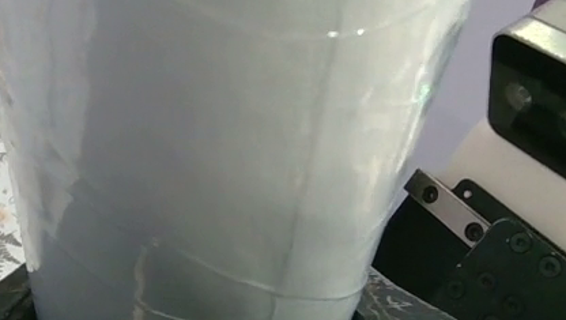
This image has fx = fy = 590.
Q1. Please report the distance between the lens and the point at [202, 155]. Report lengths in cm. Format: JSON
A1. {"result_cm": 6.2}

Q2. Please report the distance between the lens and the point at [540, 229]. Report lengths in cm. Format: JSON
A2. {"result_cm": 18.6}

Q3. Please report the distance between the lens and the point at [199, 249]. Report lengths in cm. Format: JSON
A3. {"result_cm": 7.0}

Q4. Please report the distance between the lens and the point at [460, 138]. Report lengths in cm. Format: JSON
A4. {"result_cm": 70.6}

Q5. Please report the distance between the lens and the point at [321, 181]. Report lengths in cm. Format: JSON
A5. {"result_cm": 6.8}

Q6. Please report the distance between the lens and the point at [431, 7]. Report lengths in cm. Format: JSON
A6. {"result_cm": 6.2}

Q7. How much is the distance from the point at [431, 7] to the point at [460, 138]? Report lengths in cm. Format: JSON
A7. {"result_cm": 67.0}

